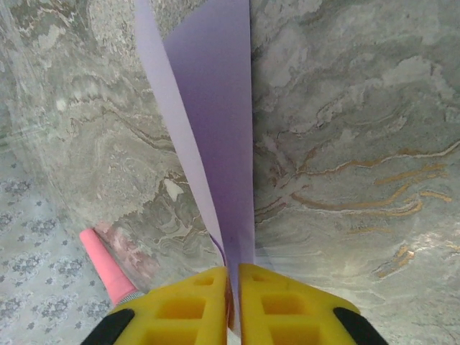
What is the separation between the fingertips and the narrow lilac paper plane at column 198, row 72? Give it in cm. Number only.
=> 9.0
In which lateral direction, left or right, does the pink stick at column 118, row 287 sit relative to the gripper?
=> left
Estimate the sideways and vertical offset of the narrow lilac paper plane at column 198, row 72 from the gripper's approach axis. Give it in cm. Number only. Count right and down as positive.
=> [-1.5, -5.9]
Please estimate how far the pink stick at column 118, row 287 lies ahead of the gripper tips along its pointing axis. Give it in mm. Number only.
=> 212
